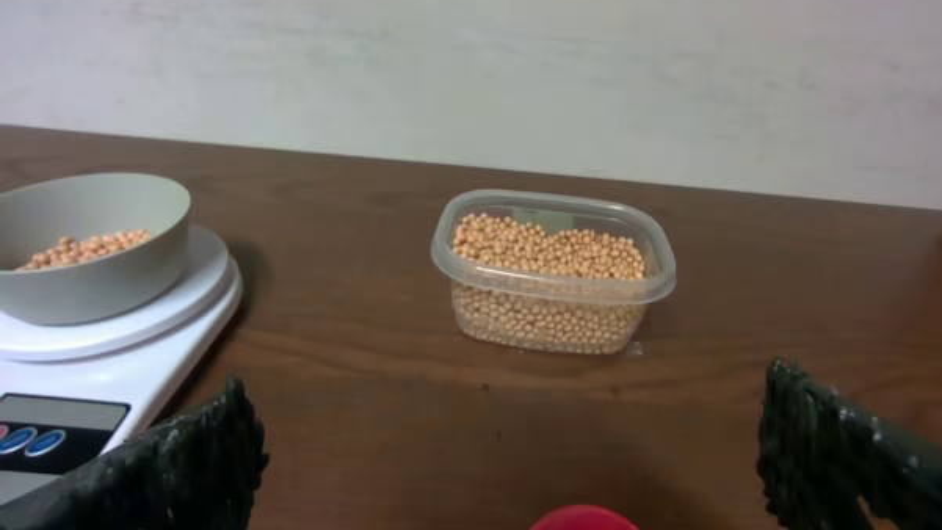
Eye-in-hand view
**Question:** The gripper needs to line up with the bowl at x=82, y=207; what side-to-side move does that take in inches?
**Answer:** left: 11.0

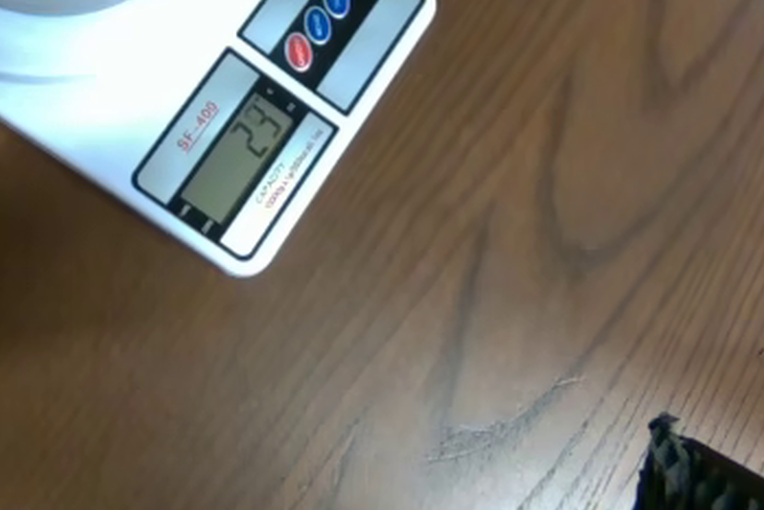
**Question:** The gripper needs to line up with the scale at x=198, y=93; what side-to-side move does that take in inches?
**Answer:** left: 1.7

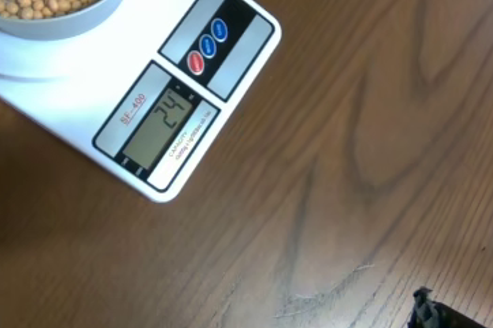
**Question:** The gripper needs to line up with the display at x=153, y=135; what side-to-side move does that take in inches?
**Answer:** left: 1.2

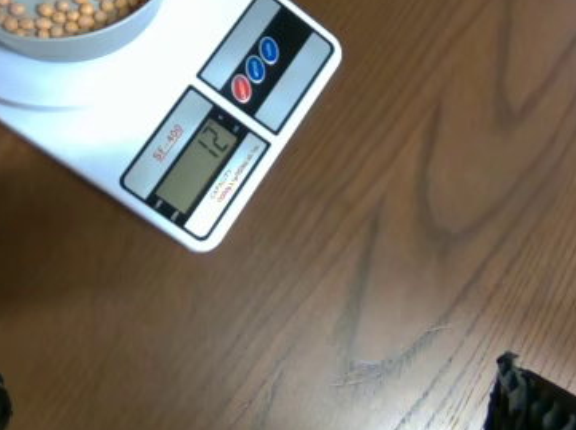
**Question:** The gripper needs to line up with the scale at x=168, y=118; what side-to-side move does that take in inches?
**Answer:** left: 1.7

